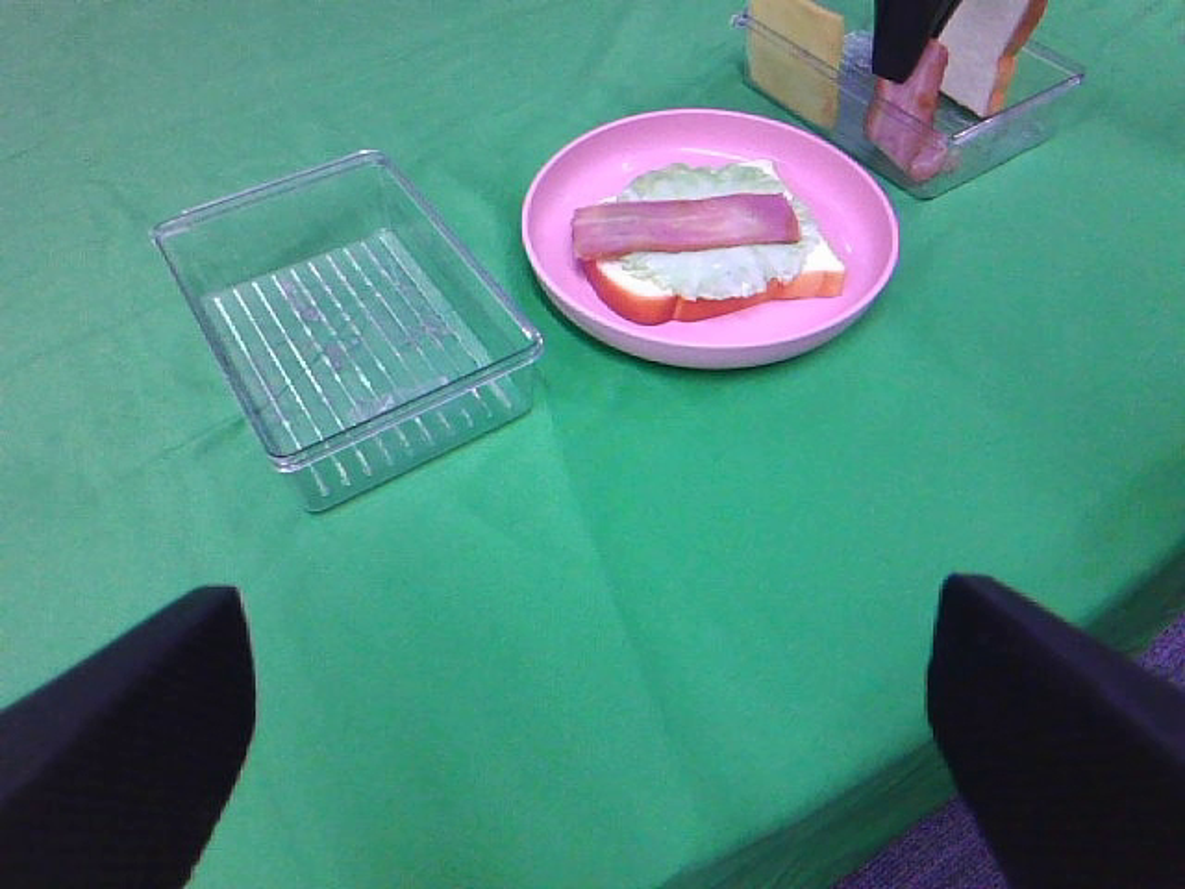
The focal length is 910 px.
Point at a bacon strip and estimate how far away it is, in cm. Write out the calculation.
Location: (611, 230)
Opposite edges: (572, 233), (793, 213)
Apparent span = √((793 − 572)² + (233 − 213)²) = 222 px
Real span ≈ 12.5 cm
Depth = focal length × real span ÷ apparent span = 910 × 12.5 ÷ 222 = 51.2 cm
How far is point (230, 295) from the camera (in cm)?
52.0
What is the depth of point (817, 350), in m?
0.493
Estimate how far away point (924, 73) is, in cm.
52.6
